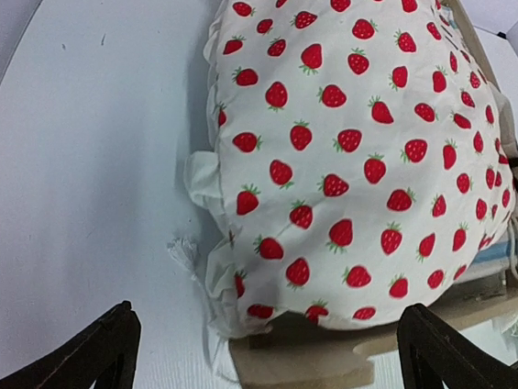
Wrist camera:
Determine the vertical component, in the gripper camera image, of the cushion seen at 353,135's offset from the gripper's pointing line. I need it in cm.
up: 1.9
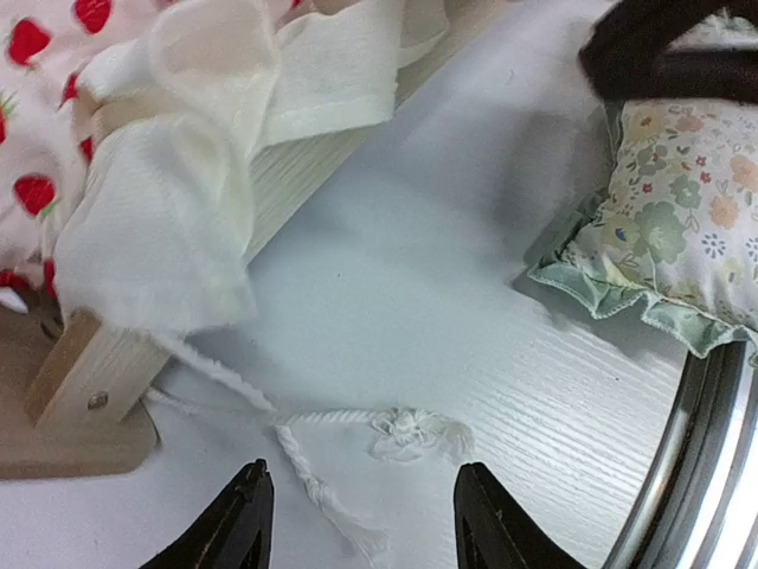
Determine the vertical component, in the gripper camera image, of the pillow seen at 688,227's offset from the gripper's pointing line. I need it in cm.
up: 5.3
